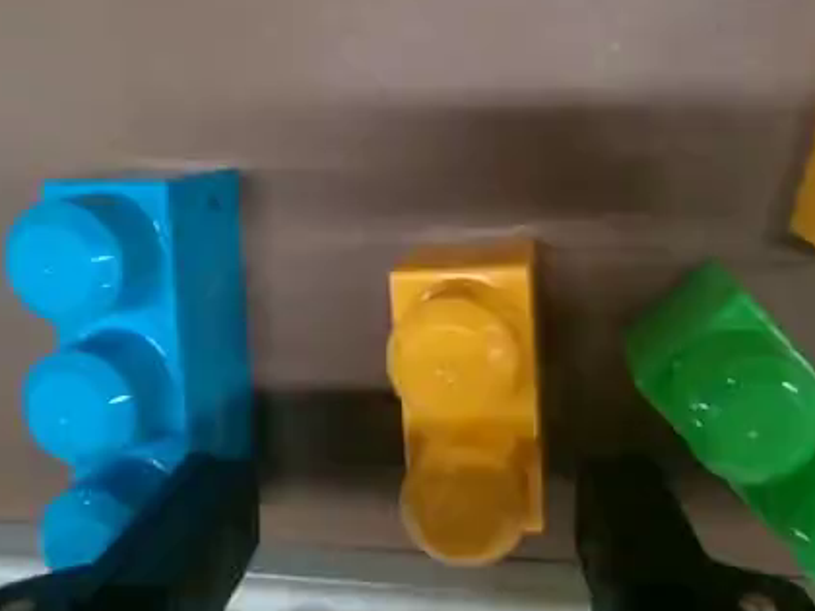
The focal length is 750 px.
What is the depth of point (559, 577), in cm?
20.6
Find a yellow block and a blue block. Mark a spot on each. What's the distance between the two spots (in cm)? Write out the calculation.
Yellow block: at (460, 352), depth ≈ 14.7 cm
Blue block: at (129, 262), depth ≈ 15.7 cm
Gap across the image ≈ 7.2 cm
Depth gap = 15.7 − 14.7 = 1.0 cm
Total distance = √(gap across the image² + depth gap²) = √(7.2² + 1.0²) = 7.3 cm
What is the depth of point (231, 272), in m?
0.20
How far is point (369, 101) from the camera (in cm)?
19.5
